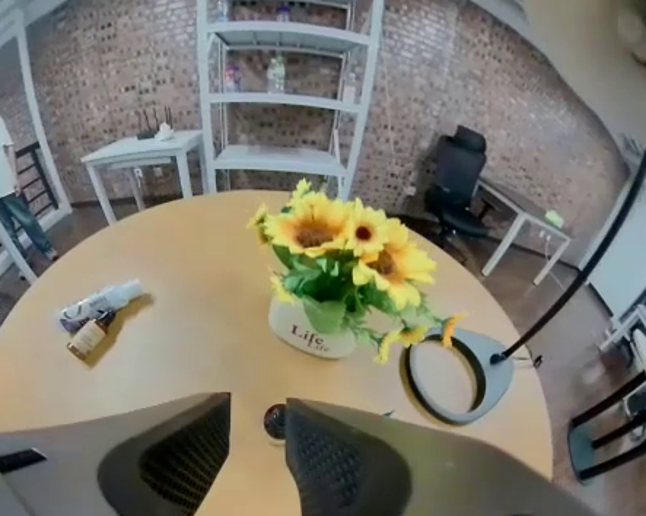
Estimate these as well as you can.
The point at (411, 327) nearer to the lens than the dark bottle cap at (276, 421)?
no

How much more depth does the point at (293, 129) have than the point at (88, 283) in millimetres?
1597 millimeters

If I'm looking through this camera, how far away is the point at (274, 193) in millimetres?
651 millimeters

